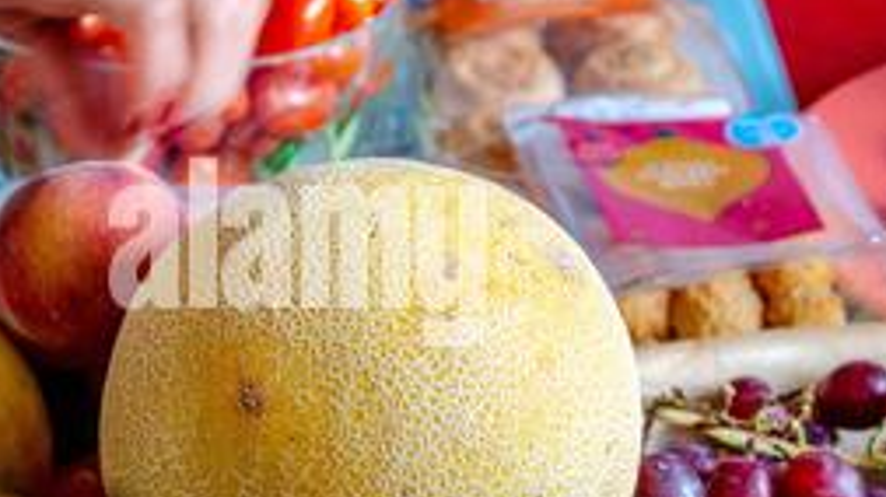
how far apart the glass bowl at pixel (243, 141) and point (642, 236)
About 6.8 inches
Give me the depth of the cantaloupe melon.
About 30.0 inches
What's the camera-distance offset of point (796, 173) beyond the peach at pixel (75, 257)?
About 16.5 inches
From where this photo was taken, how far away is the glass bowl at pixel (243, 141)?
About 47.4 inches
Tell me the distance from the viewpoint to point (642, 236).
About 47.6 inches
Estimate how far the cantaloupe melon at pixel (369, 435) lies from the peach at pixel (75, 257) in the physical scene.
About 4.7 inches
